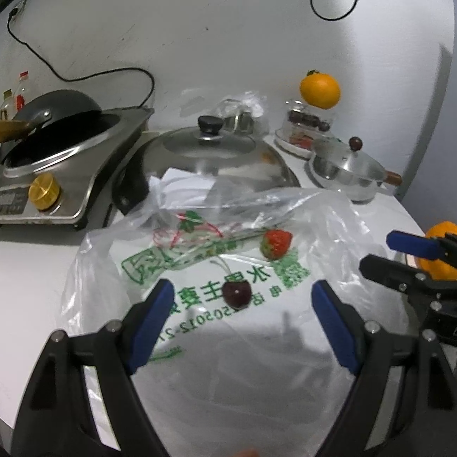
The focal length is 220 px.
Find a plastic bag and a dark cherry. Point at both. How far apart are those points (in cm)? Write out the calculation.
Plastic bag: at (227, 381), depth ≈ 14.3 cm
Dark cherry: at (237, 292), depth ≈ 18.7 cm
Difference across the image ≈ 6.8 cm
Depth difference = 18.7 - 14.3 = 4.4 cm
Total distance = sqrt(difference across the image^2 + depth difference^2) = sqrt(6.8^2 + 4.4^2) = 8.1 cm
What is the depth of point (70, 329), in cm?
8.4
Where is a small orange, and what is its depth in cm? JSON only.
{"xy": [319, 89], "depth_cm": 37.9}
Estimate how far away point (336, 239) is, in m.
0.21
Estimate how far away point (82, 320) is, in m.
0.09
